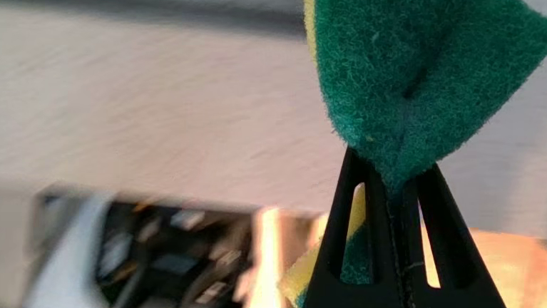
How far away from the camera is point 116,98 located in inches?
10.78

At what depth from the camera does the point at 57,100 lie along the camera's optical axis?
0.277m

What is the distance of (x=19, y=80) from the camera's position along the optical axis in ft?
0.908

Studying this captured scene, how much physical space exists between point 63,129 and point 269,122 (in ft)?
0.382

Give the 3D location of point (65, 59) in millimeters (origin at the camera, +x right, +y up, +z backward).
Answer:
(-111, 51, -271)

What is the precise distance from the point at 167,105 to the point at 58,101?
0.198ft

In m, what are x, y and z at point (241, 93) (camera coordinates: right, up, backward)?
(-0.017, 0.034, -0.266)

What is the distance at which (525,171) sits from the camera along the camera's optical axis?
263 millimetres

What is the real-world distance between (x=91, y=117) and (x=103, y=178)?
3.6 centimetres

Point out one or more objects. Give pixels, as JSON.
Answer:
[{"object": "sponge", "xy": [413, 57]}]

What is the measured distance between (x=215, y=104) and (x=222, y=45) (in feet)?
0.108

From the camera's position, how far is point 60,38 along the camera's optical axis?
26.8 centimetres

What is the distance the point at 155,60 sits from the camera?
26.6 cm

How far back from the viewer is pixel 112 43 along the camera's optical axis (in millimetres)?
266

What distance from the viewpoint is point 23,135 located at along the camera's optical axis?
0.934 feet
